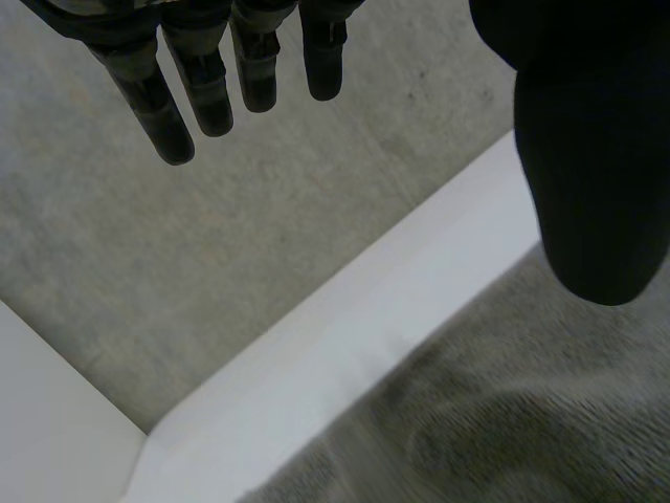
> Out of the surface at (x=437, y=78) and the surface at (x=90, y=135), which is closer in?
I'd say the surface at (x=90, y=135).
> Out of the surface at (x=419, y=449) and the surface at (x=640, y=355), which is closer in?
I'd say the surface at (x=640, y=355).
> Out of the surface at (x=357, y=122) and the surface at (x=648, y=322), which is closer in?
I'd say the surface at (x=648, y=322).
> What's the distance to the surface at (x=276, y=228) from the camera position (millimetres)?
649 mm or so.
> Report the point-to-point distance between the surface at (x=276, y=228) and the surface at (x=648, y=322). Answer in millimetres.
~509 mm
